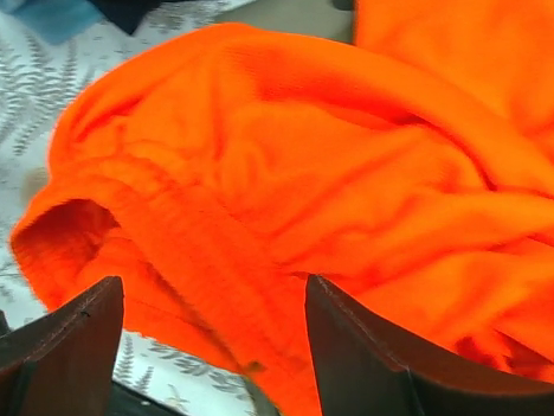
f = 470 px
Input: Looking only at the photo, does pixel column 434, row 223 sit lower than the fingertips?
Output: No.
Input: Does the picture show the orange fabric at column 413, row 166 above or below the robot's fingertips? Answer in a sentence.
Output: In the picture, the orange fabric at column 413, row 166 is above the robot's fingertips.
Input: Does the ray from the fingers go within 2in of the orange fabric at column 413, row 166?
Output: No
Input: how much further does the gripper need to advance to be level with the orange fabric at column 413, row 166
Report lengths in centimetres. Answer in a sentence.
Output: Counting only the direction the gripper points, the orange fabric at column 413, row 166 is ahead of the jaw tips by 7.1cm.
